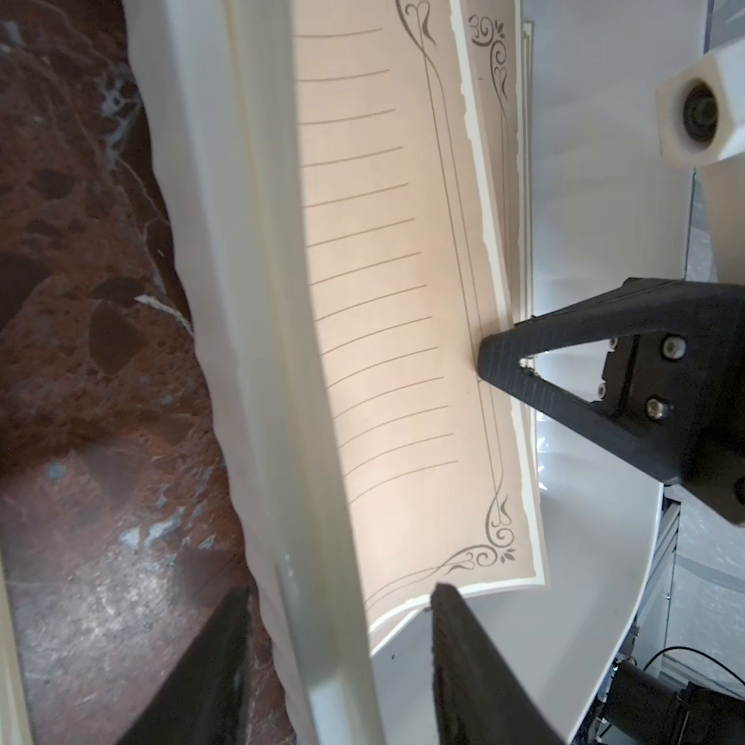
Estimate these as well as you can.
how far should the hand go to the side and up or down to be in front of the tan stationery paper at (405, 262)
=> The move is 2.7 centimetres right and 4.6 centimetres up.
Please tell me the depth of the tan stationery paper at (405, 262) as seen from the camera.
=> Looks like 17.9 centimetres.
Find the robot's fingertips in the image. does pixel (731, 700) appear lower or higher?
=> In the image, pixel (731, 700) appears lower than the robot's fingertips.
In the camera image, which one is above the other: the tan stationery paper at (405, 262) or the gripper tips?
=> The tan stationery paper at (405, 262) appears above the gripper tips in the camera image.
